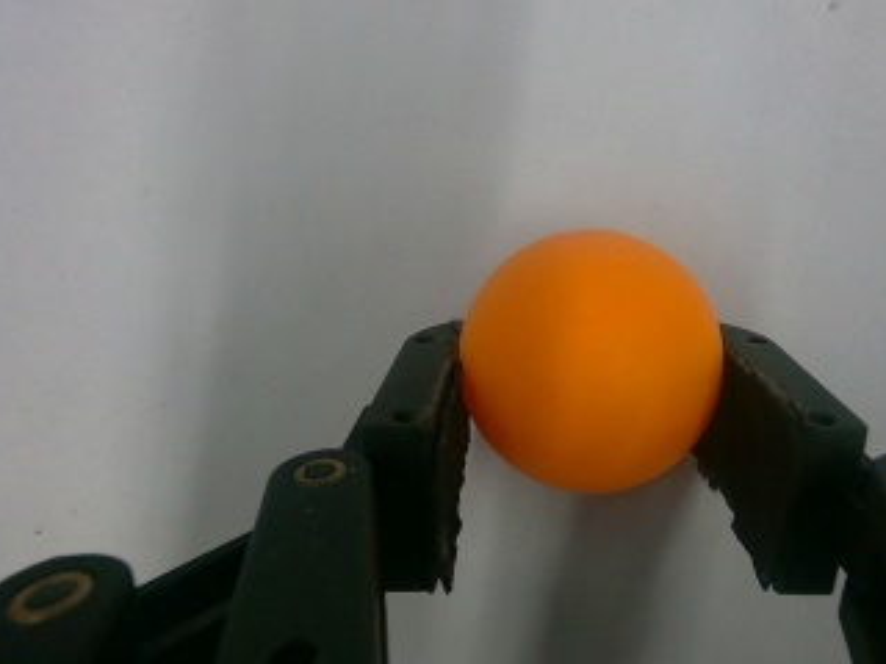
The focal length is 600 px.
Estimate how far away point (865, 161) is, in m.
0.109
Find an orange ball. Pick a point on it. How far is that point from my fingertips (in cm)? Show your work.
Where the fingertips would meet: pixel (582, 372), depth ≈ 11.4 cm
Orange ball: pixel (591, 347), depth ≈ 7.2 cm
Ahead = object depth − fingertip depth = 7.2 − 11.4 = -4.2 cm
Right of the fingertips ≈ -0.3 cm
Down from the fingertips ≈ -0.6 cm
Straight-line distance = √(ahead² + right² + down²) = √((-4.2)² + (-0.3)² + (-0.6)²) = 4.3 cm
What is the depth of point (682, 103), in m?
0.113
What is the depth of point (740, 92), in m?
0.111
